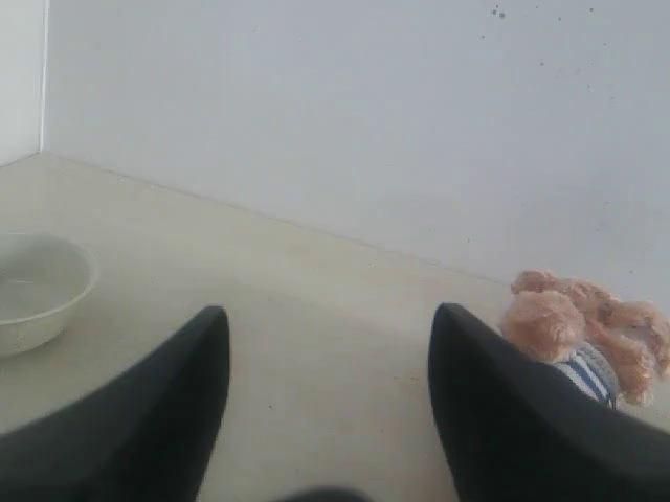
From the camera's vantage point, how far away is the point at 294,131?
25.72 inches

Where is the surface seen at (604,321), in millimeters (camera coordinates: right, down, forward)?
(208, 72, 399)

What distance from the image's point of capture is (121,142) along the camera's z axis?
27.03 inches

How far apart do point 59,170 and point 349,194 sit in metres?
0.375

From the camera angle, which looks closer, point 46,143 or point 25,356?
point 25,356

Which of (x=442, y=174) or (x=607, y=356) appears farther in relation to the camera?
(x=442, y=174)

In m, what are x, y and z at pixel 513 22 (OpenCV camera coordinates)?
(0.200, -0.228, 0.577)

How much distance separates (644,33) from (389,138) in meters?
0.296

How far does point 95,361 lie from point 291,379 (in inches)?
5.96

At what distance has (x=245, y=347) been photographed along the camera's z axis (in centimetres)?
45.1

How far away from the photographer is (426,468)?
1.255 ft

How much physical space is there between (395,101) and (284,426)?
401 mm

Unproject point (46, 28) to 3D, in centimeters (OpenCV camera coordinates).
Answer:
(-34.6, -24.1, 62.9)

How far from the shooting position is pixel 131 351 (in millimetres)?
411

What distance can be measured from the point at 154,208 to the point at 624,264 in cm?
60.8

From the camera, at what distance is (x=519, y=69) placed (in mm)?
596

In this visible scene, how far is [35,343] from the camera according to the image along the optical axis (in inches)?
14.82

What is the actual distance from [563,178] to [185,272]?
46.3 centimetres

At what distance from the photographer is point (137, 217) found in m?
0.615

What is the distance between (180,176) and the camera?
697 mm

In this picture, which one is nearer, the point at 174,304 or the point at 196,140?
the point at 174,304
